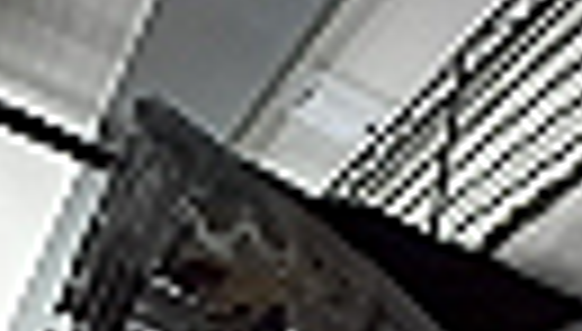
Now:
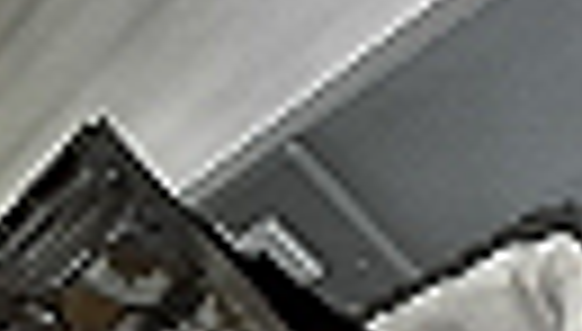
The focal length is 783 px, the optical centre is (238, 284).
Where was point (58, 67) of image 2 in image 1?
out of view
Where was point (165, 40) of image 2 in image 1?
out of view
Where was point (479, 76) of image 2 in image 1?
out of view
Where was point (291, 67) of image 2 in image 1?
out of view
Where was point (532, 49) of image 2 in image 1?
out of view
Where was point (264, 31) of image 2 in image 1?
out of view
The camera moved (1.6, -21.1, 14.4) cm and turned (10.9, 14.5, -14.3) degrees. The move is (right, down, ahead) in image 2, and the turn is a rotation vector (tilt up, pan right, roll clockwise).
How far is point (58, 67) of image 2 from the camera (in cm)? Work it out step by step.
Match in image 1: out of view, so can't triangulate
Depth by eye ≈ 35.6 cm
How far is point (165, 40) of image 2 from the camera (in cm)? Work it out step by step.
Match in image 1: out of view, so can't triangulate
Depth by eye ≈ 32.7 cm
